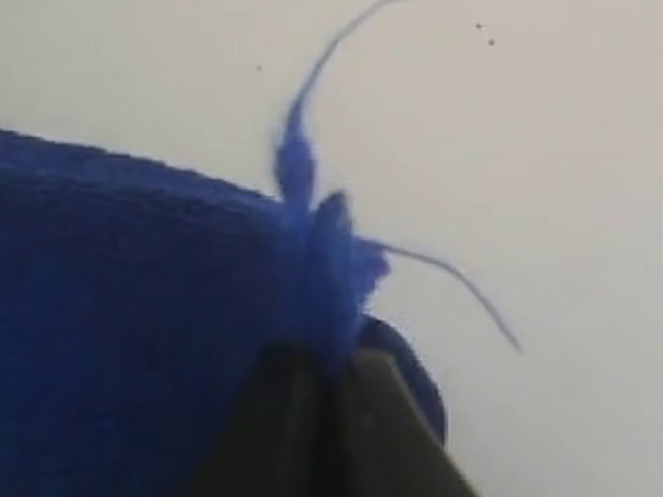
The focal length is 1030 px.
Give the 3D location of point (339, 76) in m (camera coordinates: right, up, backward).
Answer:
(0.002, 0.046, -0.274)

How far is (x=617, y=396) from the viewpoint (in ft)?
0.75

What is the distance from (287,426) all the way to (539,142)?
179 millimetres

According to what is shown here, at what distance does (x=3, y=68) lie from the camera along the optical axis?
0.28 meters

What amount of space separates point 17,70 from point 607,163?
0.516 feet

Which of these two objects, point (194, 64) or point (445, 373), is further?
point (194, 64)

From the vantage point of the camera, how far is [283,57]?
0.28 meters

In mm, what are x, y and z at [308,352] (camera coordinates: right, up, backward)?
(-3, -12, -117)

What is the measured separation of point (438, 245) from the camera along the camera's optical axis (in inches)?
9.77

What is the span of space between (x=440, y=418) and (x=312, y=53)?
0.11m

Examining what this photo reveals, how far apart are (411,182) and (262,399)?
159mm

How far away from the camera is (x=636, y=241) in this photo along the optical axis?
0.25m

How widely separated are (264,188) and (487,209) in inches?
2.17

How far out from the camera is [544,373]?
232mm

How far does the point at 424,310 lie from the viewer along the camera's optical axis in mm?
240

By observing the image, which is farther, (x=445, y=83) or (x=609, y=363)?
(x=445, y=83)

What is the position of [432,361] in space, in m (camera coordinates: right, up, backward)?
(0.022, -0.025, -0.234)

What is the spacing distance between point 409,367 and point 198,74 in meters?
0.10

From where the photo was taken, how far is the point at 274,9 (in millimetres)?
287

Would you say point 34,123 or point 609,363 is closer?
point 609,363

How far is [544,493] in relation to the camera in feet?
0.72
